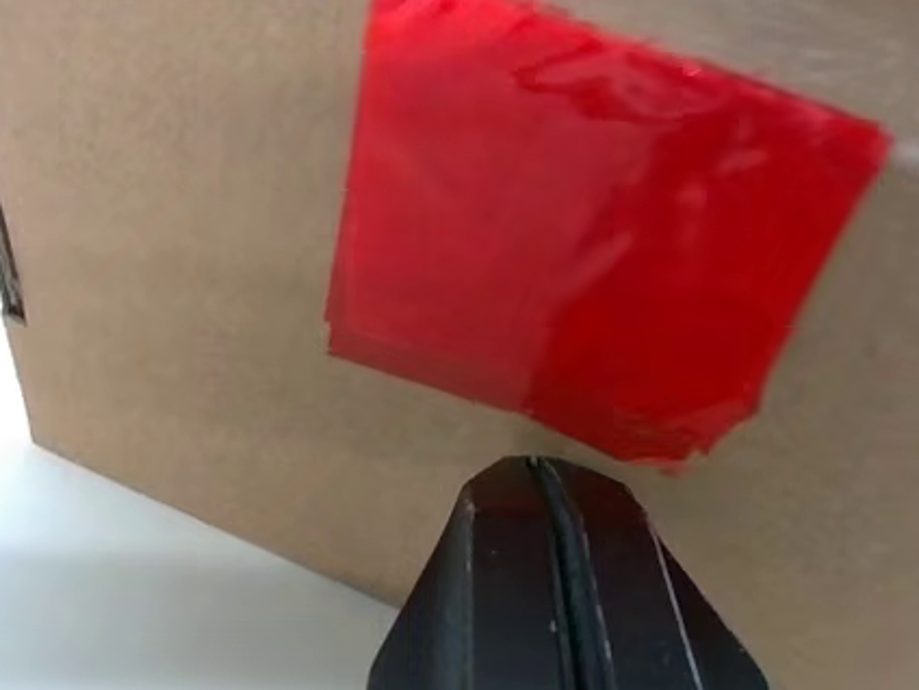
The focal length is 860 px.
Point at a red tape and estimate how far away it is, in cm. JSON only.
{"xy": [584, 326], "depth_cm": 7.8}
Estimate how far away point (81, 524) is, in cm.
12.4
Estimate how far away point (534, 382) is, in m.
0.085
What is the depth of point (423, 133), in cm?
7.3
